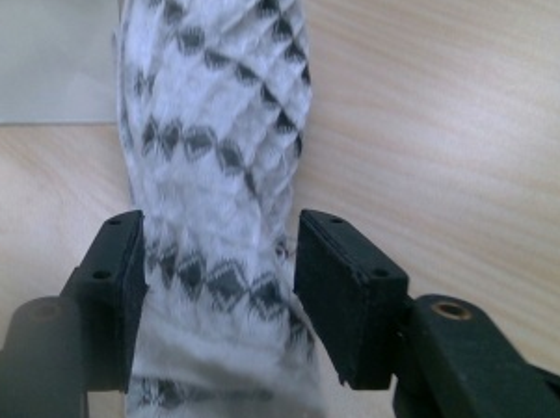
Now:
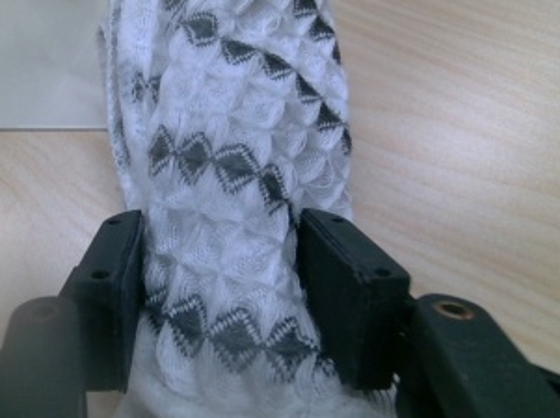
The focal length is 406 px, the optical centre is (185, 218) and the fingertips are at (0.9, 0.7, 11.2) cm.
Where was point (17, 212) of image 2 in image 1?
[49, 190]
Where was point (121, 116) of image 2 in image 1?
[126, 107]
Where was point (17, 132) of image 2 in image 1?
[46, 126]
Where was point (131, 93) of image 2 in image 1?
[133, 89]
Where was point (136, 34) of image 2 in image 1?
[140, 42]
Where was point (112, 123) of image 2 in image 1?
[119, 114]
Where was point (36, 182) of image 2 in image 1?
[63, 166]
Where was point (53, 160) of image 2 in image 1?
[75, 148]
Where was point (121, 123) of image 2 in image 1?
[126, 113]
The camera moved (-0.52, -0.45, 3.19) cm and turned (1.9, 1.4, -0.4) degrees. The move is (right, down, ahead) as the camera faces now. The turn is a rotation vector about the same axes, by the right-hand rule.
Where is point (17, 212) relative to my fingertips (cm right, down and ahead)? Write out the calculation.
Same point in image 1: (49, 190)
Lens distortion: small
Without the rotation = (49, 190) rotated by (-1.9, -1.4, 0.4) degrees = (38, 202)
Parallax in x = 38 − 17 = 21 px
Pixels from centre = 38 − 185 = -147 px
Depth = (focal length × move right − pixels from centre × move ahead) ÷ parallax = (406 × (-0.52) − (-147) × 3.19) ÷ 21 = (-211.12 − (-468.93)) ÷ 21 = 257.81 ÷ 21 = 12.3 cm
Right of the camera = (x − centre x) × depth ÷ focal length = (17 − 185) × 12.3 ÷ 406 = -5.1 cm
Down from the camera = (y − centre y) × depth ÷ focal length = (212 − 218) × 12.3 ÷ 406 = -0.2 cm
Offset = (right, down, depth) − fingertips = (-5.1, -0.2, 12.3) − (0.9, 0.7, 11.2) = (-6.0, -0.9, 1.1) cm
Is that point where the fingertips would close? no
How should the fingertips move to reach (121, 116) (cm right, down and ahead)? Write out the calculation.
Same point in image 1: (126, 107)
Lens distortion: small
Without the rotation = (126, 107) rotated by (-1.9, -1.4, 0.4) degrees = (117, 121)
Parallax in y = 121 − 116 = 5 px, too small to triangulate
Depth by eye ≈ 10.3 cm
Right of the camera = (x − centre x) × depth ÷ focal length = (121 − 185) × 10.3 ÷ 406 = -1.6 cm
Down from the camera = (y − centre y) × depth ÷ focal length = (116 − 218) × 10.3 ÷ 406 = -2.6 cm
Offset = (right, down, depth) − fingertips = (-1.6, -2.6, 10.3) − (0.9, 0.7, 11.2) = (-2.5, -3.3, -0.9) cm
Is that point where the fingertips would close? no
